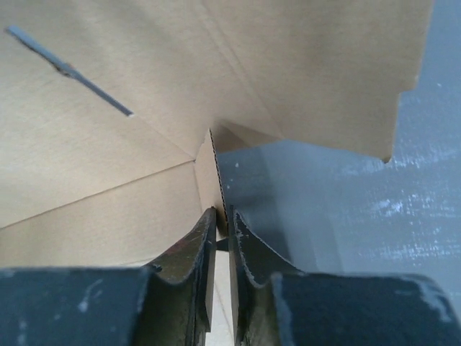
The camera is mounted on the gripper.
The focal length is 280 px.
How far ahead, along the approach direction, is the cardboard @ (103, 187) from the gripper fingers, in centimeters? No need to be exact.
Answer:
approx. 5 centimeters
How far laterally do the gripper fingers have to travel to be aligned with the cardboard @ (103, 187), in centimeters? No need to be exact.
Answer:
left: 10 centimeters
